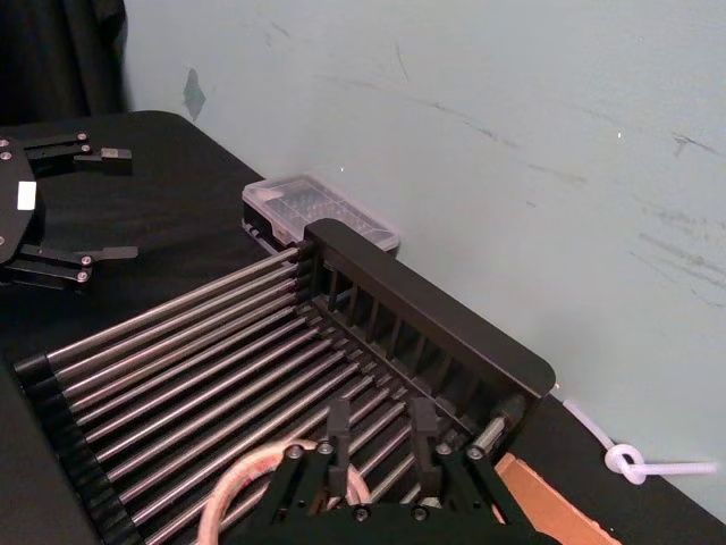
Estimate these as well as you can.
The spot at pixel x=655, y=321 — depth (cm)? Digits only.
28.8
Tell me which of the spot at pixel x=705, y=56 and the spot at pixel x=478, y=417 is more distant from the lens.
spot at pixel x=478, y=417
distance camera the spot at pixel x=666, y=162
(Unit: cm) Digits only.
25.3
